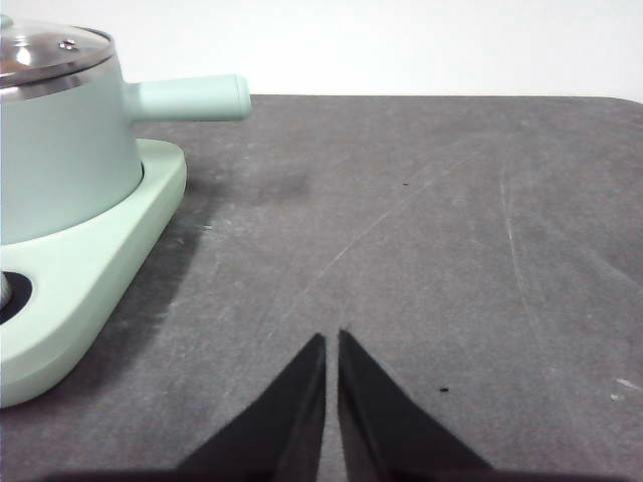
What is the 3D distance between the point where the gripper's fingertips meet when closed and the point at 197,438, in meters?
0.139

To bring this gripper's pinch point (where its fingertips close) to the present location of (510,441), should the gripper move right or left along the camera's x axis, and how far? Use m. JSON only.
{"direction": "right", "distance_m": 0.088}

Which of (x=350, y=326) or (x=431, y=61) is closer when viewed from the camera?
(x=350, y=326)

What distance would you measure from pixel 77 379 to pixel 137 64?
1.825 ft

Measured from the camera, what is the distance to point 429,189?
0.444m

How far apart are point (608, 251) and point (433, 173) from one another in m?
0.178

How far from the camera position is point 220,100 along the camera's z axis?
1.027 ft

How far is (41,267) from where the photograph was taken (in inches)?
9.74

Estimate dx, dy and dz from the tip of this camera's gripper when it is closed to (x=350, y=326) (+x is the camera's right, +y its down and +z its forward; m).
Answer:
(0.012, 0.026, 0.165)

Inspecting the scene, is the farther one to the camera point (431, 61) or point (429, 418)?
point (431, 61)

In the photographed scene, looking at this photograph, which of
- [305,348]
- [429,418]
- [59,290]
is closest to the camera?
[429,418]

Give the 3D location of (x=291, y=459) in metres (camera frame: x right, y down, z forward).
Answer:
(-0.006, 0.036, 0.074)

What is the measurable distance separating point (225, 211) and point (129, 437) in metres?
0.219

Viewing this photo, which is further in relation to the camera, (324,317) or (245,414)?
(324,317)

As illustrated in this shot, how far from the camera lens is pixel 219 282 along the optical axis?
323 mm

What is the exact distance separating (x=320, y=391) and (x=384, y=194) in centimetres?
34.5

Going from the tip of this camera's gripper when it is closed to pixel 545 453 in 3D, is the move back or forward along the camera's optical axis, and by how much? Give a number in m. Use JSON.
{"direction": "forward", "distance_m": 0.096}

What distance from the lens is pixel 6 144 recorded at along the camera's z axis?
0.783ft

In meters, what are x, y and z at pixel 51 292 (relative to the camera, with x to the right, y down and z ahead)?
(-0.140, 0.027, 0.230)

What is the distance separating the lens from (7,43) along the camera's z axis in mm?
248

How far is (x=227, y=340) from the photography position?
0.277m

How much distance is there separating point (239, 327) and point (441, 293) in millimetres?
139

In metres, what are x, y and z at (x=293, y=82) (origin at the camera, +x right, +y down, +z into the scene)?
(-0.054, -0.236, 0.682)

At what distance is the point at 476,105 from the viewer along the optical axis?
0.652 metres

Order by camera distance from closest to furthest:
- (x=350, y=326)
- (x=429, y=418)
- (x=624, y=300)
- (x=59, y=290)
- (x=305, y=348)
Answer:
(x=429, y=418), (x=305, y=348), (x=59, y=290), (x=350, y=326), (x=624, y=300)

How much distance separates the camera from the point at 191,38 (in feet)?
2.133

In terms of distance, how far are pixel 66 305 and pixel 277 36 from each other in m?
0.534
